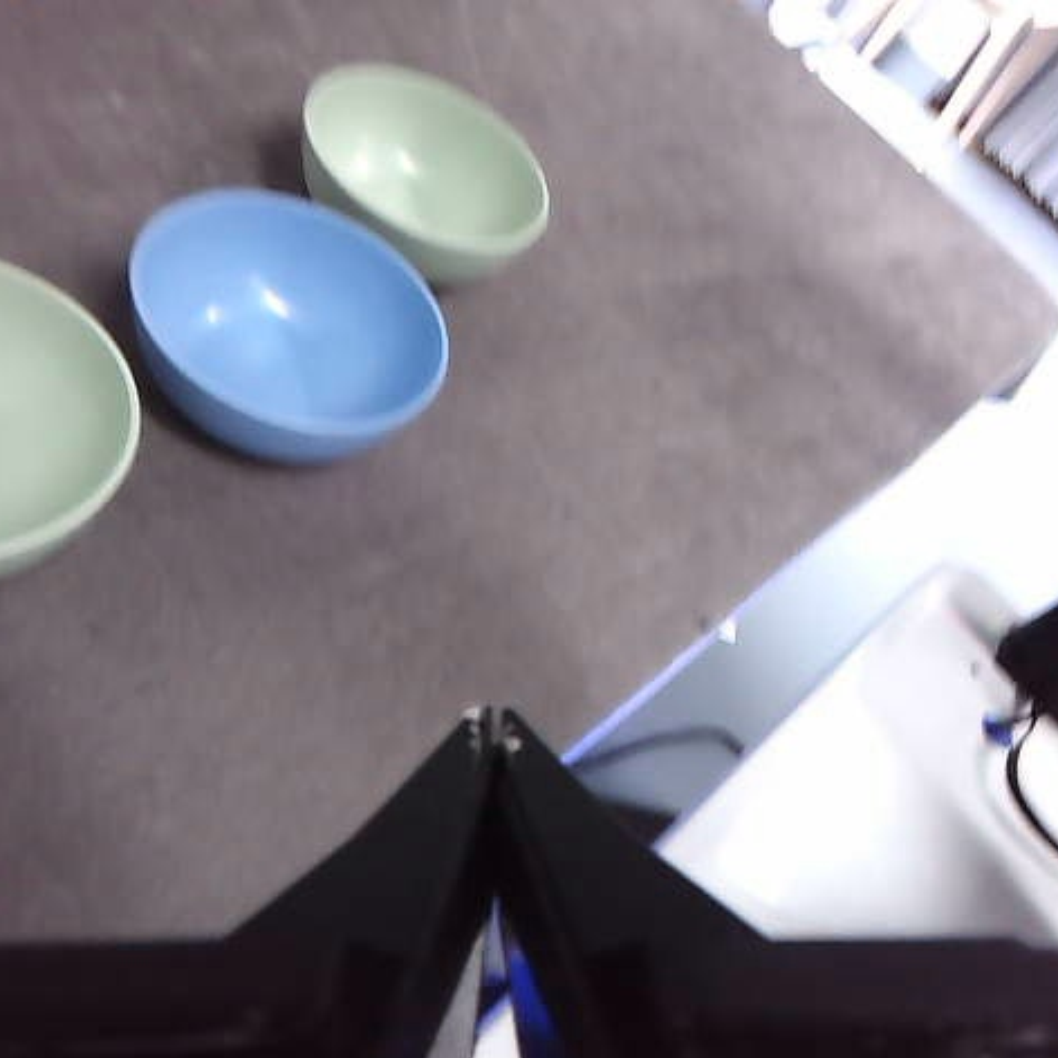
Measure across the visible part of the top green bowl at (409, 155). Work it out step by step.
Physical size ≈ 14.0 cm
Edges: (311, 87), (529, 244)
Apparent size = sqrt((529 - 311)^2 + (244 - 87)^2) = 269 px
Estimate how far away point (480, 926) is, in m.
0.12
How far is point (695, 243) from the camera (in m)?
0.71
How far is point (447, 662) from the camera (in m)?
0.43
